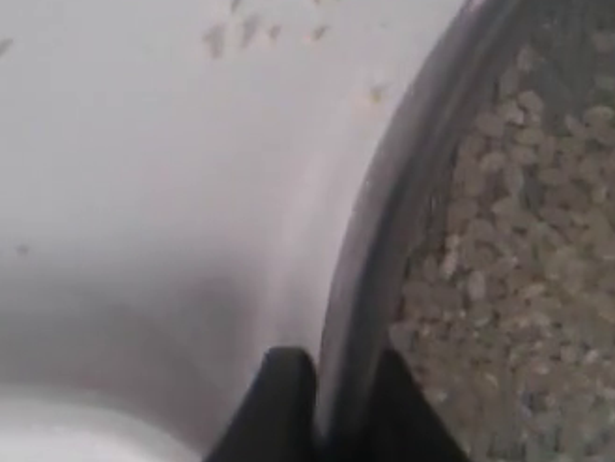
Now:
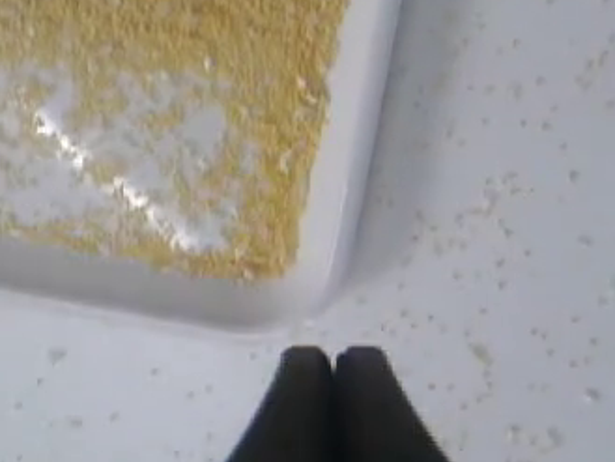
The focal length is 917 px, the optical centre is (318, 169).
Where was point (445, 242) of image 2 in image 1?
out of view
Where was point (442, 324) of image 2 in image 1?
out of view
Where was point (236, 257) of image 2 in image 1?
out of view
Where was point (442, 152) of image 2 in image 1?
out of view
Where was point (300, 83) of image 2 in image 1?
out of view
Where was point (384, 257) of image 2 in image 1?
out of view
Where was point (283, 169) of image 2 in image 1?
out of view
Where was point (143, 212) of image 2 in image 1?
out of view
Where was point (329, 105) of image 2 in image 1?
out of view
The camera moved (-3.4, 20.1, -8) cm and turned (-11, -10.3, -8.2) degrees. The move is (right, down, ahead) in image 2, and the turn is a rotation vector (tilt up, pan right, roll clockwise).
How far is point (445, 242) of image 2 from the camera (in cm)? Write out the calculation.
Match in image 1: out of view, so can't triangulate
Depth by eye ≈ 26.8 cm
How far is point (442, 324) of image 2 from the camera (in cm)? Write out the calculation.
Match in image 1: out of view, so can't triangulate
Depth by eye ≈ 27.3 cm
